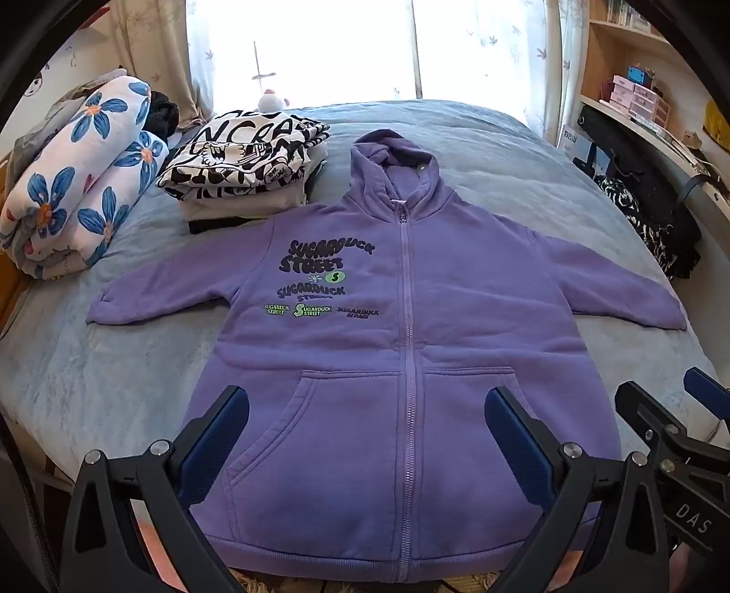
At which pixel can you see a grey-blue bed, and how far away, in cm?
(x=525, y=151), 67 centimetres

